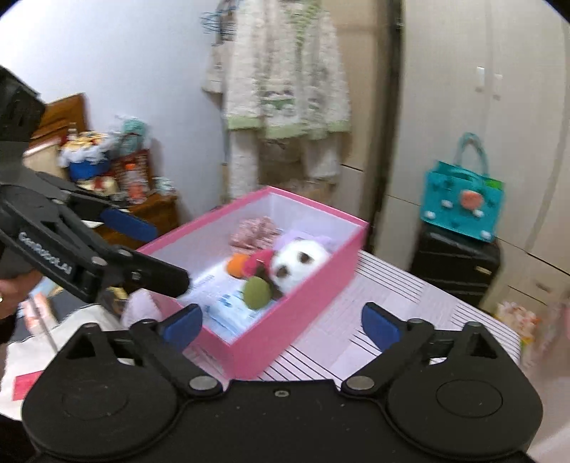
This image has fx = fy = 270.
The estimated width of the green ball at (256, 290) is 43 millimeters.
The camera is separated from the pink box at (196, 246) by 407 millimeters.
